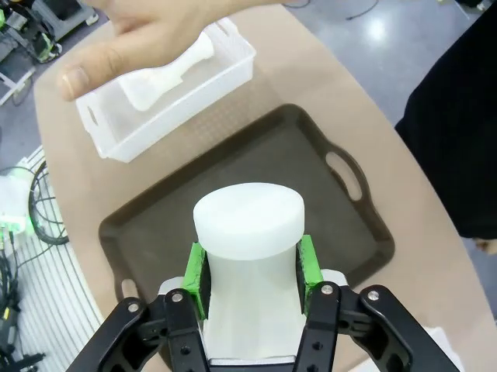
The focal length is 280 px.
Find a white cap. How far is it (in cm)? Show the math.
Location: (245, 221)
Endpoints: (194, 221), (304, 221)
Apparent size = 304 - 194 = 110 px
True size: about 5.1 cm
Distance = focal length * true size / apparent size = 280 * 5.1 / 110 = 13.0 cm
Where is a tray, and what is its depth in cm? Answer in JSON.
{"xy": [147, 236], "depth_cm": 42.8}
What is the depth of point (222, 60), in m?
0.477
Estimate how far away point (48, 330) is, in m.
0.563
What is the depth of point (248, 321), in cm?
13.0
